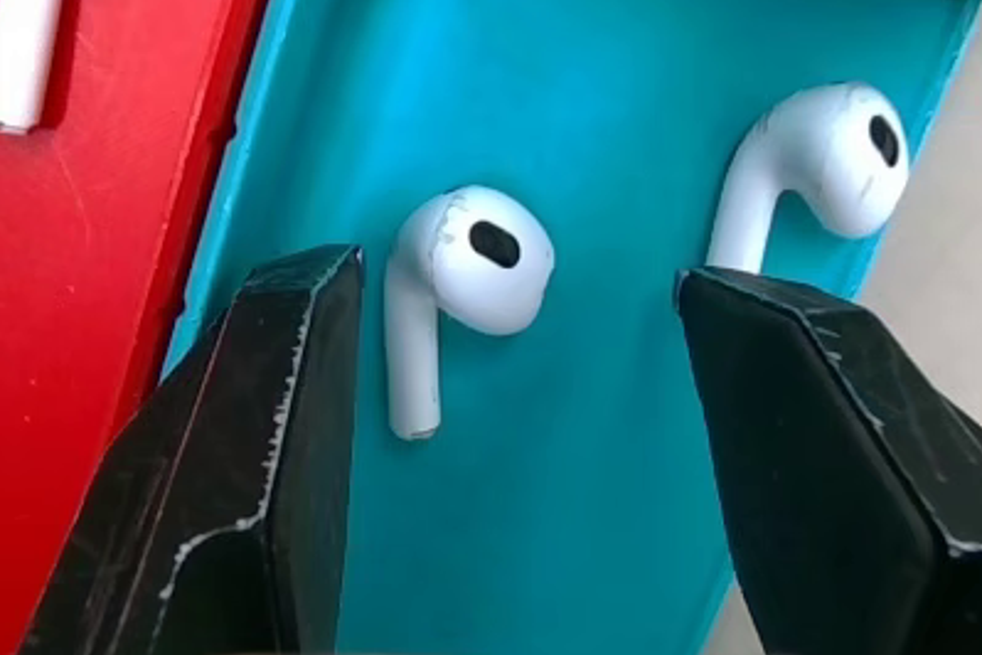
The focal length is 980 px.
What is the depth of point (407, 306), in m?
0.11
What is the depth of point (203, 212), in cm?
8.0
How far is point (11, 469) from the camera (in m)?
0.12
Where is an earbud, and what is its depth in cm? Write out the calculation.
Position in the image: (471, 259)
Edges: (387, 363), (526, 207)
Span in pixels = √((526 - 387)² + (363 - 207)²) = 209 px
True span ≈ 2.4 cm
Distance from the camera = focal length · true span / span in pixels = 980 · 2.4 / 209 = 11.3 cm
